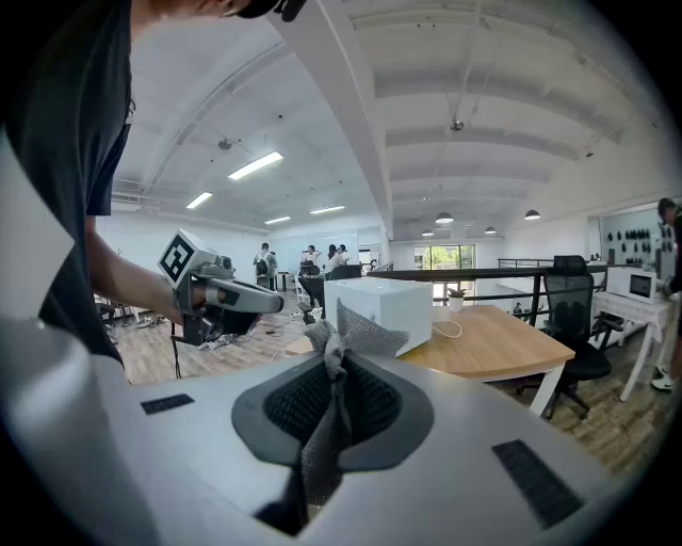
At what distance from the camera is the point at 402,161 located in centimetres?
340.3

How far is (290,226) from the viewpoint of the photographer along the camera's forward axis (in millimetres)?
6073

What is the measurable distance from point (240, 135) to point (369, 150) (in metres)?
2.771

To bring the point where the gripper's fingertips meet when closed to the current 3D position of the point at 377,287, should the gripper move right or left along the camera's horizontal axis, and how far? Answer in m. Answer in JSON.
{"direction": "right", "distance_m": 0.148}

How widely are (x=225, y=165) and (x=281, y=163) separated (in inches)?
54.40

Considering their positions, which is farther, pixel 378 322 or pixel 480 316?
pixel 480 316

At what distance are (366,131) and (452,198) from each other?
16.888 feet

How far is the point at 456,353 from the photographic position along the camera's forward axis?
0.499m

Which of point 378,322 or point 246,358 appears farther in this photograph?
point 246,358

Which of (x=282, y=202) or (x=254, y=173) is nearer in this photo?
(x=254, y=173)

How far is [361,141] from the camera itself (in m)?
1.185

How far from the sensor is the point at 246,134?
88.92 inches

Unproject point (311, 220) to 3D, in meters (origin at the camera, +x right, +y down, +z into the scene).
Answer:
(-1.106, -1.964, 6.002)

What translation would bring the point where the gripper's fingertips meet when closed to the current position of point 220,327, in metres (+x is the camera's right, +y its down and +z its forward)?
(-0.180, 0.035, 0.102)

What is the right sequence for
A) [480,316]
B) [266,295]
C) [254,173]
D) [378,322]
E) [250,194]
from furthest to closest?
[250,194]
[254,173]
[480,316]
[378,322]
[266,295]

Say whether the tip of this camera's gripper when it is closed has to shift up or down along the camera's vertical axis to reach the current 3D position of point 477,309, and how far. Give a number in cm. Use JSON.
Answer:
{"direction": "down", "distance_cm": 22.0}

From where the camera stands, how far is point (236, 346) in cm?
195.6

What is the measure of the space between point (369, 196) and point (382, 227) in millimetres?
1200

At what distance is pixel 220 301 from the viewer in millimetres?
182

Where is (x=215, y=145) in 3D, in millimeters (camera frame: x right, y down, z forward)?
(-2498, -2520, 2241)

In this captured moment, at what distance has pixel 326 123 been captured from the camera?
2.379 meters

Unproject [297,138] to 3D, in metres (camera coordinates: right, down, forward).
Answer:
(-0.863, -2.704, 2.668)

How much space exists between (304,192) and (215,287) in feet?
18.445

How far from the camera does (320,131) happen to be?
2585 millimetres

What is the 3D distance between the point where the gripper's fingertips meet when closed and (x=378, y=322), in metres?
0.409

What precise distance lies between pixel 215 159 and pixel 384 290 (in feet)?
14.508

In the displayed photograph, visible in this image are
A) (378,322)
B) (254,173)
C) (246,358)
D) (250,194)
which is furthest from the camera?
(250,194)
